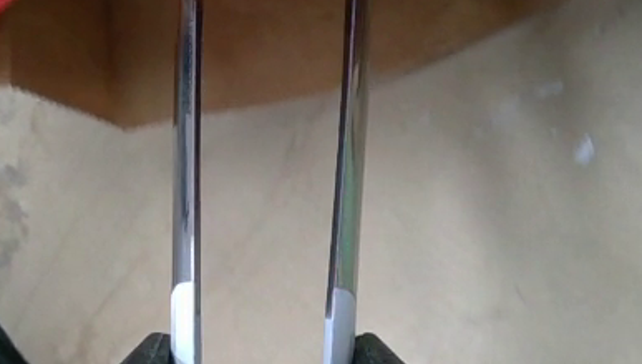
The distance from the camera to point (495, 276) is 22.8 cm.
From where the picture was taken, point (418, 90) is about 24.9 cm away.
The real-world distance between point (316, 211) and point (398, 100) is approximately 5.1 cm.
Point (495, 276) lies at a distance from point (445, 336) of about 2.6 cm.
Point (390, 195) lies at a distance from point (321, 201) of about 2.9 cm.
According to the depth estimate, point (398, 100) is 25.4 cm from the camera.
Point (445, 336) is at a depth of 23.6 cm.
